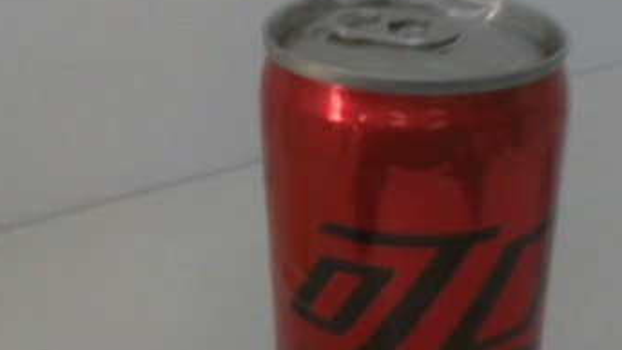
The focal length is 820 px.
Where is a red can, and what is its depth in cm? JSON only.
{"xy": [414, 78], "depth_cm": 14.1}
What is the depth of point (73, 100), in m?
0.374
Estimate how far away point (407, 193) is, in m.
0.144
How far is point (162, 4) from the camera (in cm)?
38.1
